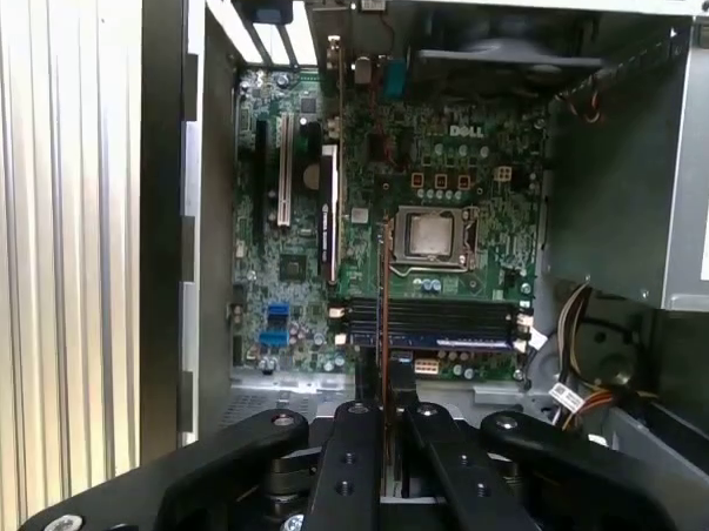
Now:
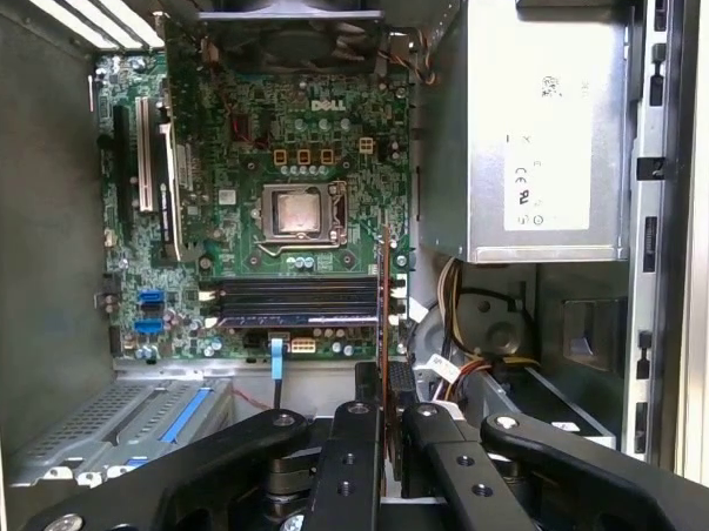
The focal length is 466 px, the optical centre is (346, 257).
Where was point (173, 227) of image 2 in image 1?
[332, 248]
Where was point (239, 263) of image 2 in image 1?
[366, 281]
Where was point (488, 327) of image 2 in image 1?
[601, 357]
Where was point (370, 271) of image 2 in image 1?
[495, 297]
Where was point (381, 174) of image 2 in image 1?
[513, 202]
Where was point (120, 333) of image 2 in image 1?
[242, 343]
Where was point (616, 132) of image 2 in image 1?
out of view
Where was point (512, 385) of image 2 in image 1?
[648, 421]
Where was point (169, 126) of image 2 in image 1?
[336, 148]
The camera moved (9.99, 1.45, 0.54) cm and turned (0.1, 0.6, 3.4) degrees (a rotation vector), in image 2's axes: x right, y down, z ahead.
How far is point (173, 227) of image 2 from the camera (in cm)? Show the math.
Same point in image 1: (332, 248)
Lens distortion: small
With the camera's turn undone = (332, 248) rotated by (-0.1, -0.6, -3.4) degrees = (327, 250)
Disparity in x = 327 − 173 = 154 px
Pixels from centre = 327 − 346 = -19 px
Depth = (focal length × move right − pixels from centre × move ahead) / disparity = (466 × 9.99 − (-19) × 0.54) / 154 = (4655.34 − (-10.26)) / 154 = 4665.6 / 154 = 30.3 cm
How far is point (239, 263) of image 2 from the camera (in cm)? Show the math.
Same point in image 1: (366, 281)
Lens distortion: small
With the camera's turn undone = (366, 281) rotated by (-0.1, -0.6, -3.4) degrees = (363, 281)
Disparity in x = 363 − 239 = 124 px
Pixels from centre = 363 − 346 = 17 px
Depth = (focal length × move right − pixels from centre × move ahead) / disparity = (466 × 9.99 − 17 × 0.54) / 124 = (4655.34 − 9.18) / 124 = 4646.16 / 124 = 37.5 cm
